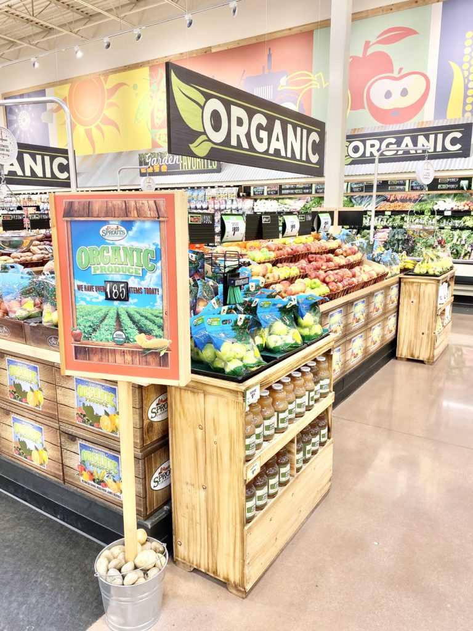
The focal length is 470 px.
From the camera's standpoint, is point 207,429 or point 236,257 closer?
point 207,429

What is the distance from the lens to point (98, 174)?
45.8ft

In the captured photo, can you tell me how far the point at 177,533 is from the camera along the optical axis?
2.18 metres

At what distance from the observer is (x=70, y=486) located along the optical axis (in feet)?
8.21

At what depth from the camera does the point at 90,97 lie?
1371 cm

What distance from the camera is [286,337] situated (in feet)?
7.55

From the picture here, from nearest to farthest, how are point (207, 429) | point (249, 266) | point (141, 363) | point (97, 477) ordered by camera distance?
point (141, 363)
point (207, 429)
point (97, 477)
point (249, 266)

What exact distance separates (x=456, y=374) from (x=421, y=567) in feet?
10.1

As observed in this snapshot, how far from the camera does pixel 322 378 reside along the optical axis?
2.65m

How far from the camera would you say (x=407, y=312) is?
5.38 metres

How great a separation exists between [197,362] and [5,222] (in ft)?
18.1

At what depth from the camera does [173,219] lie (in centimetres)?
147

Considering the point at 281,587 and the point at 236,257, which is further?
the point at 236,257

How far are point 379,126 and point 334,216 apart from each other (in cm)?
439

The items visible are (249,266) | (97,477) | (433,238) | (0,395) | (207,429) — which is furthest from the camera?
(433,238)

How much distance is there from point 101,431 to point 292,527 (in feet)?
3.54

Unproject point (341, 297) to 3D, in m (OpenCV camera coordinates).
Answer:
(0.96, -0.17, 4.28)

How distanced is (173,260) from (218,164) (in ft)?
35.9

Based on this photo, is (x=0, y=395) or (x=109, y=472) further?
(x=0, y=395)

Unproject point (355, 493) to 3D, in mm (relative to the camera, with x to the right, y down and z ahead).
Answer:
(710, 1067, 2814)

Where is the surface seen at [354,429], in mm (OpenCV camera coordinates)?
(924, 890, 3684)

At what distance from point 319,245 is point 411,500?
2.88 meters

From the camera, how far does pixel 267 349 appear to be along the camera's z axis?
2.29 metres
